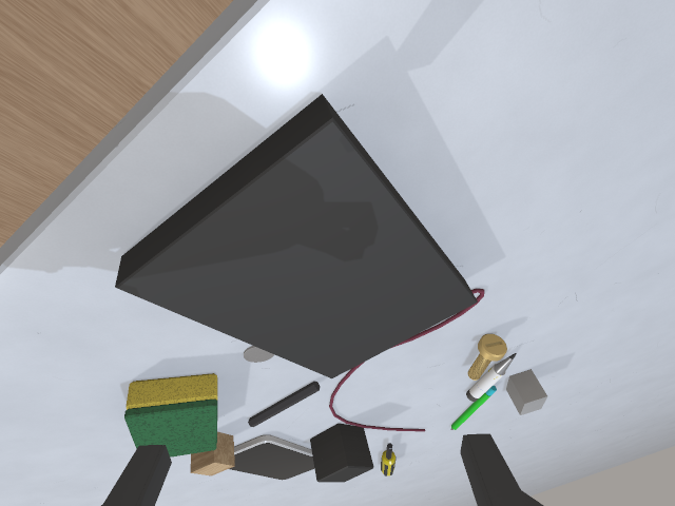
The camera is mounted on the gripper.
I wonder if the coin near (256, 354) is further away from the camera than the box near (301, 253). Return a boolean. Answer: True
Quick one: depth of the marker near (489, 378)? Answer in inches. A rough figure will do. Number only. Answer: 15
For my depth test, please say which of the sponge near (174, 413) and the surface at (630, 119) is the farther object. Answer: sponge near (174, 413)
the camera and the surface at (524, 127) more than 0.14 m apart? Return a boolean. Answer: True
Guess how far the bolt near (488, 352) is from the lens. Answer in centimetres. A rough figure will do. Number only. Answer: 32
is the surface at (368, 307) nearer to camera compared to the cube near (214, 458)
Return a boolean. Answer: True
